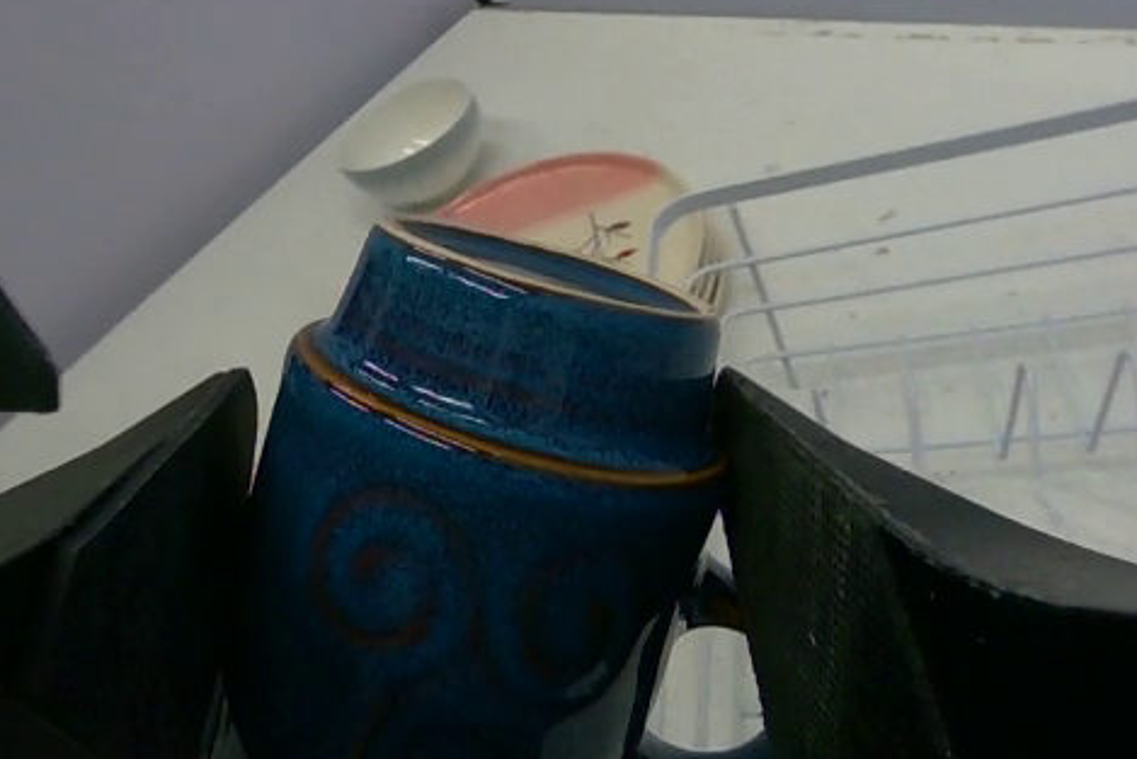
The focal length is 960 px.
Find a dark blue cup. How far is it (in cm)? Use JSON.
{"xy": [483, 503], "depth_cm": 10.3}
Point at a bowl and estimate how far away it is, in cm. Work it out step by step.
Position in the image: (408, 151)
Edges: (368, 193), (470, 92)
Size in the image = √((470 − 368)² + (193 − 92)²) = 144 px
Physical size ≈ 10.9 cm
Distance = focal length × physical size ÷ size in the image = 960 × 10.9 ÷ 144 = 72.7 cm
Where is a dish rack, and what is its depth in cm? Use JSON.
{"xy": [1002, 309], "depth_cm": 44.8}
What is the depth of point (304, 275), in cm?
75.1
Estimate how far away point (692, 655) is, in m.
0.386
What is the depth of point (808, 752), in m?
0.102
